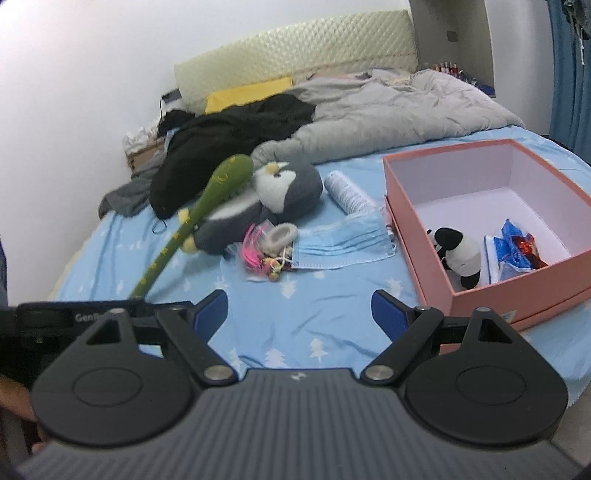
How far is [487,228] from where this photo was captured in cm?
41.8

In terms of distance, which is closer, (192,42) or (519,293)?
(519,293)

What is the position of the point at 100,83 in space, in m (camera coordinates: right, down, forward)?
(-1.452, -1.055, 1.386)

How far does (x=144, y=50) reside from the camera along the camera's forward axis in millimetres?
1602

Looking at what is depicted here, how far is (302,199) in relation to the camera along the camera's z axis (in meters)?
0.54

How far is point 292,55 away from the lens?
1680mm

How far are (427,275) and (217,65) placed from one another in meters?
2.04

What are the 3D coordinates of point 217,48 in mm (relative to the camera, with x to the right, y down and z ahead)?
(-624, -1346, 1662)

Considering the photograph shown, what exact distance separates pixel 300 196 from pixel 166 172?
1.467 feet

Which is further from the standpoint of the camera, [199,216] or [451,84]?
[451,84]

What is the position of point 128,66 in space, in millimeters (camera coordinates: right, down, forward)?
(-1398, -1317, 1611)

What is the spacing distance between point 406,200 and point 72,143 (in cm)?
185.5

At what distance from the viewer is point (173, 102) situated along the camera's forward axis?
6.236 feet

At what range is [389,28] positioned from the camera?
152.2cm

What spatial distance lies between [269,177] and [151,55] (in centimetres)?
202.7

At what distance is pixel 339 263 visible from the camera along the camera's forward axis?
0.46 metres

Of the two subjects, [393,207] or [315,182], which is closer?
[393,207]

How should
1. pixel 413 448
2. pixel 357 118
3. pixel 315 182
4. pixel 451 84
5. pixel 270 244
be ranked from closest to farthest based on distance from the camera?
1. pixel 413 448
2. pixel 270 244
3. pixel 315 182
4. pixel 357 118
5. pixel 451 84

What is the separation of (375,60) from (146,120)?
1.82 metres

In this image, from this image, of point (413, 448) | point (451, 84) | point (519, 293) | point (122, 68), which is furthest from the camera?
point (122, 68)

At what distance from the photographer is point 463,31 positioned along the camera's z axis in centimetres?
138.3

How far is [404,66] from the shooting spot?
1.67m

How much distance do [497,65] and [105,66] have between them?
2807 millimetres
